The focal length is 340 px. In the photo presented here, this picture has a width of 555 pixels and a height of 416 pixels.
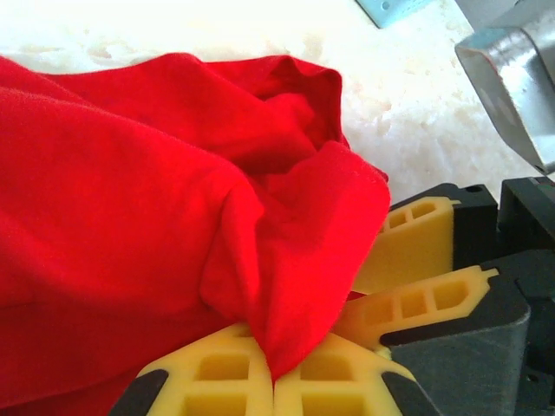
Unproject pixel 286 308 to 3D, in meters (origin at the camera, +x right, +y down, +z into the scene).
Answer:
(0.003, 0.021, 0.075)

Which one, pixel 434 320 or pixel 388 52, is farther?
pixel 388 52

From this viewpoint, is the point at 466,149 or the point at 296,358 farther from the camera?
the point at 466,149

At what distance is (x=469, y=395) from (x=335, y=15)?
14.62 inches

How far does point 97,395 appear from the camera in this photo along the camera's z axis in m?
0.14

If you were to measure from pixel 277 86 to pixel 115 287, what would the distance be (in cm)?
17.0

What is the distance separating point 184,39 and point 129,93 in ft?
0.26

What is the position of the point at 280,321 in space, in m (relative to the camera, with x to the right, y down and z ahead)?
(0.002, 0.024, 0.074)

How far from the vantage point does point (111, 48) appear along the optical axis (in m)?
0.23

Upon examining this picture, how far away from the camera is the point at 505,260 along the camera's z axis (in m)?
0.10

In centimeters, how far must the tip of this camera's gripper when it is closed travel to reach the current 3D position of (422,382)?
4.6

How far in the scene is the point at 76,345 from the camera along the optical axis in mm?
142

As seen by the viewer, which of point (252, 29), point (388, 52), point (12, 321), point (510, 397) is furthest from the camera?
point (388, 52)

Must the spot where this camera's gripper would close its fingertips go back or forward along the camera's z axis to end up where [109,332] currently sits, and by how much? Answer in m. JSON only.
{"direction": "forward", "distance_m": 0.051}

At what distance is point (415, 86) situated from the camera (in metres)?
0.38

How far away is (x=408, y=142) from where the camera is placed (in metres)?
0.34

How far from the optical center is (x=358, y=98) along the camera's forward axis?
0.33 m

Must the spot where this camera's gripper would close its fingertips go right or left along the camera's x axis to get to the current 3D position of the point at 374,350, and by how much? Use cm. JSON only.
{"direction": "right", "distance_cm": 2.9}

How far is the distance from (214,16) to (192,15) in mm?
20

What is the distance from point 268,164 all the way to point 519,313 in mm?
154

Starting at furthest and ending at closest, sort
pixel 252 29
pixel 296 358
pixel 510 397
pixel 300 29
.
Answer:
1. pixel 300 29
2. pixel 252 29
3. pixel 510 397
4. pixel 296 358

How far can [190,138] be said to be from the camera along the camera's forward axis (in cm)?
20.7

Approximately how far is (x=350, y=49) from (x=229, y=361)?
354 mm

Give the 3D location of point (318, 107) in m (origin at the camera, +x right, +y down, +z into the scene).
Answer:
(0.033, -0.073, 0.242)

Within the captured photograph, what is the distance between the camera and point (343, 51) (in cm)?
34.4

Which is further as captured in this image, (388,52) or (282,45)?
(388,52)

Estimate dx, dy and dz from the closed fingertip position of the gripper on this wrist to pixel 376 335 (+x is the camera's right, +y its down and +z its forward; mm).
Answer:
(31, 4, 9)
